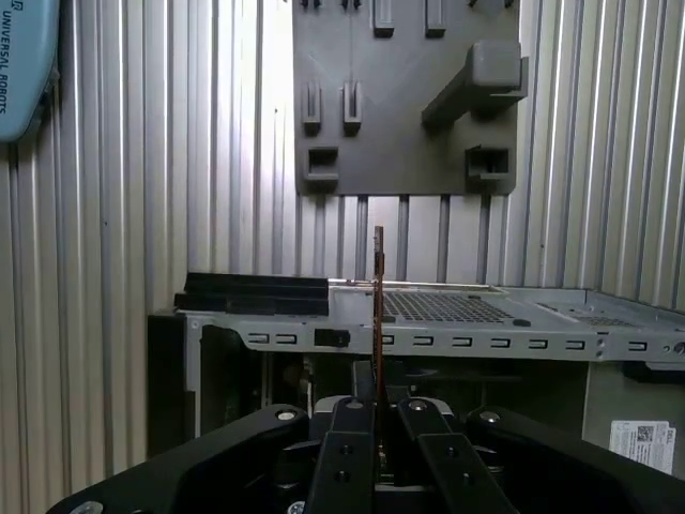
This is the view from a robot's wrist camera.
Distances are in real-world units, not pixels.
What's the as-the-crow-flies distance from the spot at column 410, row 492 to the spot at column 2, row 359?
Somewhere around 0.45 metres.
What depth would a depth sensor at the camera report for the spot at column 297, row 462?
Somewhere near 0.11 metres.
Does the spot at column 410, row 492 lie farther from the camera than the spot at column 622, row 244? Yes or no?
No.
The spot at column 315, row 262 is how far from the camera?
The camera is 0.40 metres from the spot at column 315, row 262.
